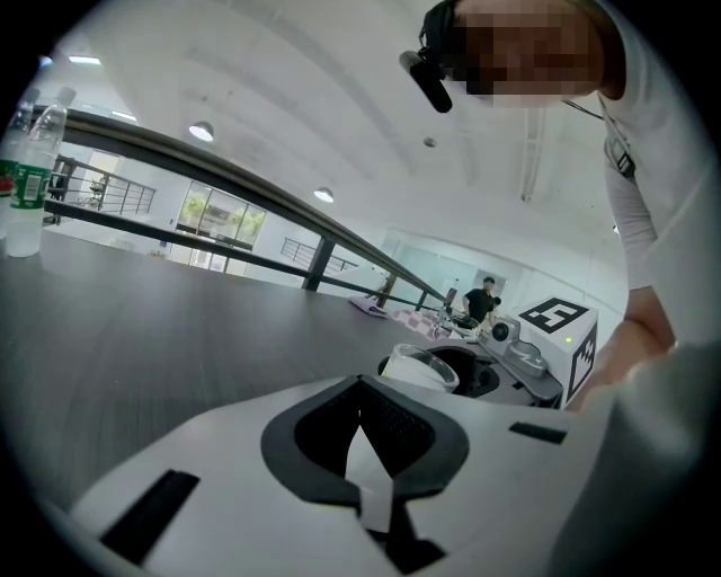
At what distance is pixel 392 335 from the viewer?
50.3 centimetres

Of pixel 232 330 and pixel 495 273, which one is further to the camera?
pixel 495 273

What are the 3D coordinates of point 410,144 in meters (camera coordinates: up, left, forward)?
(3.025, -1.062, 2.875)

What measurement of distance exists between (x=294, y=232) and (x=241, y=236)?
97.91 inches

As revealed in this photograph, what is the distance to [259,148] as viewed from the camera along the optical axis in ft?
13.369

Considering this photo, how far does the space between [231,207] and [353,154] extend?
578.0cm

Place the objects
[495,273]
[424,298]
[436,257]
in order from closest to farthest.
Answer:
1. [424,298]
2. [495,273]
3. [436,257]

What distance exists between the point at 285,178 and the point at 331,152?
290.4cm

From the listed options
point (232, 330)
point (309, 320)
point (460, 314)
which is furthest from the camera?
point (460, 314)

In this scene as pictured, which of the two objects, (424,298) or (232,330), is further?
(424,298)

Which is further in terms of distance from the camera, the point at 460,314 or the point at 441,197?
the point at 441,197

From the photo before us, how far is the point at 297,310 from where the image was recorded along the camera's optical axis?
14.81 inches

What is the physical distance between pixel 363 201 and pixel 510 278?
4848 mm

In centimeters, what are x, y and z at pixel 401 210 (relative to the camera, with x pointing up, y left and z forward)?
(202.6, -107.3, 411.0)

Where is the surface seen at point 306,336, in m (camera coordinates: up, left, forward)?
(-0.086, 0.094, 0.289)

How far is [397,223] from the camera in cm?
416.2

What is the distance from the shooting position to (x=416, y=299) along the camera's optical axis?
17.672ft

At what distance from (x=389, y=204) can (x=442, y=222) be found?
1.612 m

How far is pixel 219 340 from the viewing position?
174mm

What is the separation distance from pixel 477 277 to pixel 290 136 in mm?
6523

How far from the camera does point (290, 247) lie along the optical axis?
756.8 cm

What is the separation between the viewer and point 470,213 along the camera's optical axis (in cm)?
305.9

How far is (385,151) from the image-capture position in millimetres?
3357
